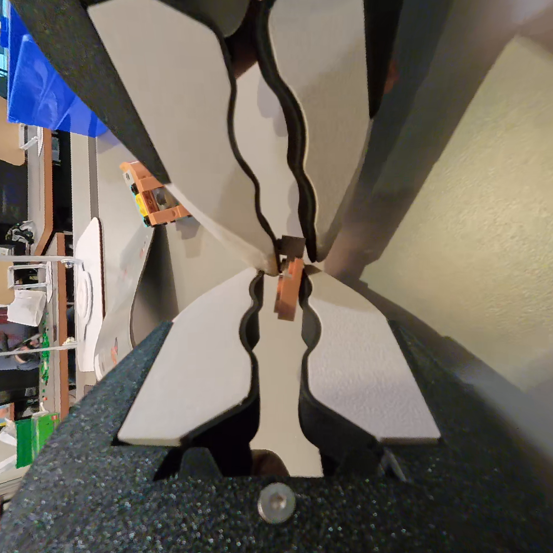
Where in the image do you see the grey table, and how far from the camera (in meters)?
[168,282], 0.288 meters

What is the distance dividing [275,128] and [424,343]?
0.14 m

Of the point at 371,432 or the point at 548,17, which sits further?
the point at 548,17

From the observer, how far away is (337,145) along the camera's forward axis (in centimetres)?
10.1

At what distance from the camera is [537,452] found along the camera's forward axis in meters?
0.09

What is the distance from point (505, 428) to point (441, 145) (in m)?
0.10

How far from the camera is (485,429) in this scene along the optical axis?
6.2 cm

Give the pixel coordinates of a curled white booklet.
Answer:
[118,301]

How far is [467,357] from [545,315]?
2.6cm

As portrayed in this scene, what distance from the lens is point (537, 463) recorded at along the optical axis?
0.294 ft

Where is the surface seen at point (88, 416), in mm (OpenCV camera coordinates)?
(-41, 31, 66)

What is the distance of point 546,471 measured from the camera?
88 millimetres

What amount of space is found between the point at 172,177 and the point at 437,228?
0.09 meters

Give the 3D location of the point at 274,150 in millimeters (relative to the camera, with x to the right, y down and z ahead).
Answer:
(-1, -74, 187)

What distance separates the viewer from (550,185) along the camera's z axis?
9.3 cm

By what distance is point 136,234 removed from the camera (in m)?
0.35

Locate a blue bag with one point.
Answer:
(43,95)

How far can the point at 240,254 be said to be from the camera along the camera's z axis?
12.0cm

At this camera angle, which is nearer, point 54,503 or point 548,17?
point 54,503

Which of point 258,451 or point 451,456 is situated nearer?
point 451,456
